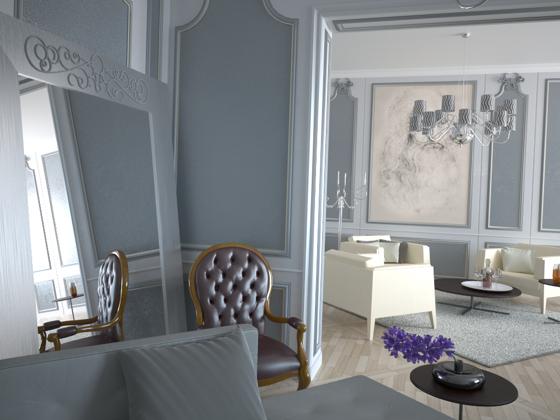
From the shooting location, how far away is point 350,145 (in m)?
6.47

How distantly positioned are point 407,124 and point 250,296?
4.22m

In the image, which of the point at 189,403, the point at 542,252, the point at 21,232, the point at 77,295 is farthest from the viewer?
the point at 542,252

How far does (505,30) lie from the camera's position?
15.3 feet

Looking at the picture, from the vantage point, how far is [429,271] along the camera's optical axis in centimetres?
411

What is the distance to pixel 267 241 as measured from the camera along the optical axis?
2993mm

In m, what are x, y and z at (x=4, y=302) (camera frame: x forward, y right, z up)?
(1.74, -0.99, -0.36)

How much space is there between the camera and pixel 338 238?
6.54 meters

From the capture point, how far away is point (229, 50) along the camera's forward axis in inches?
120

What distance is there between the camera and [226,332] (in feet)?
5.29

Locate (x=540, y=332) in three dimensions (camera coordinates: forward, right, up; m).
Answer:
(4.11, 2.21, -1.11)

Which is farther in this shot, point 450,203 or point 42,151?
point 450,203

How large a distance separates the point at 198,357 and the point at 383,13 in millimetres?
2229

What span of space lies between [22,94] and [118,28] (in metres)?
0.88

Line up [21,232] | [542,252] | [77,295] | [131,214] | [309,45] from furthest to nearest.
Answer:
[542,252] > [309,45] > [131,214] > [77,295] > [21,232]

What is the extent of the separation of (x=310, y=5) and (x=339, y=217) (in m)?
3.45

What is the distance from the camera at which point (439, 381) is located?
6.38 ft

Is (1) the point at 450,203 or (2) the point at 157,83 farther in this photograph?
(1) the point at 450,203

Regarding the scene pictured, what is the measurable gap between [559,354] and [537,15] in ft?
7.95

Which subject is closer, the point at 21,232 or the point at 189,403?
the point at 189,403

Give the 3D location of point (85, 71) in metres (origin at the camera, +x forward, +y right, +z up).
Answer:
(2.28, -0.91, 0.61)

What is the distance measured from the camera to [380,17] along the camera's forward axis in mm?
2861

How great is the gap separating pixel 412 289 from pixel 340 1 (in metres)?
2.35
